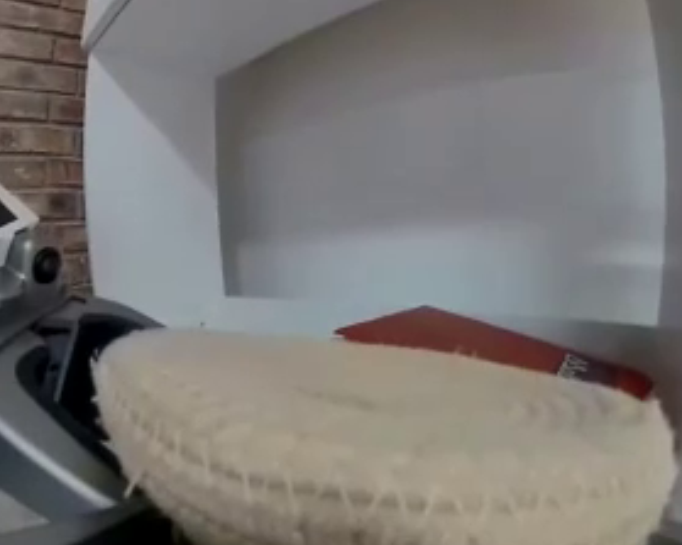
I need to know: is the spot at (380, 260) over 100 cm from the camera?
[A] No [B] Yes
A
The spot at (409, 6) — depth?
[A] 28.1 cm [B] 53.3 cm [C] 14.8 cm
B
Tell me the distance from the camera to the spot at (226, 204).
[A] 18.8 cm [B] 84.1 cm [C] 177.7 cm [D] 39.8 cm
B
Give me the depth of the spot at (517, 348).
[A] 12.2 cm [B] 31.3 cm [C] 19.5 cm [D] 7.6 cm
B
